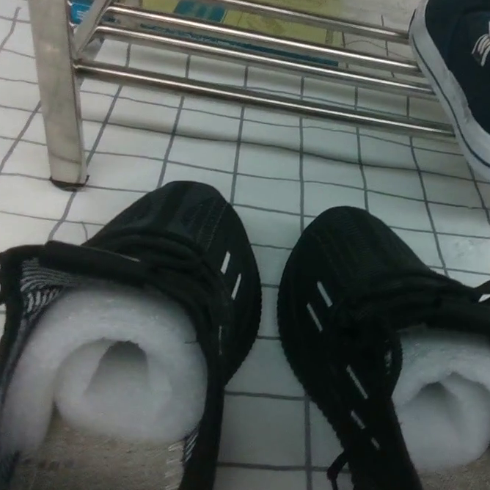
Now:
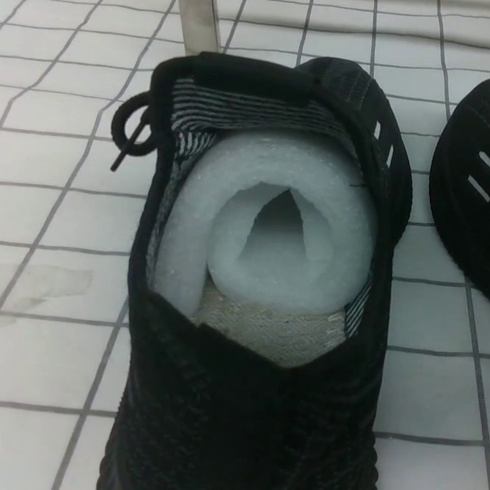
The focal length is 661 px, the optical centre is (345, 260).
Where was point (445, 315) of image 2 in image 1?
[284, 430]
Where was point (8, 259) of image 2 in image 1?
out of view
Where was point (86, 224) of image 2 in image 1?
out of view
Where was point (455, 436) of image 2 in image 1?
out of view
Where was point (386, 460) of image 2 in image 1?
out of view
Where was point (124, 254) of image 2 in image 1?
out of view
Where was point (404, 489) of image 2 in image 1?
out of view
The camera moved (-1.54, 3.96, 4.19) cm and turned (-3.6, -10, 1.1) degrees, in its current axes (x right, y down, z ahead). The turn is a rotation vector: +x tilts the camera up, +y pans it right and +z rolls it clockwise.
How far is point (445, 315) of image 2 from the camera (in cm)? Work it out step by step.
Match in image 1: (284, 430)
Lens distortion: small
With the camera's turn undone = (284, 430) rotated by (3.6, 10, -1.1) degrees = (403, 386)
Parallax in y = 386 − 315 = 71 px
Pixels from centre = 386 − 260 = 126 px
Depth = (focal length × move down − pixels from centre × move ahead) ÷ parallax = (661 × 3.96 − 126 × 4.19) ÷ 71 = (2617.56 − 527.94) ÷ 71 = 2089.62 ÷ 71 = 29.4 cm
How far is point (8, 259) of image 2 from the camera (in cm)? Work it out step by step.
Match in image 1: out of view, so can't triangulate
Depth by eye ≈ 29.8 cm
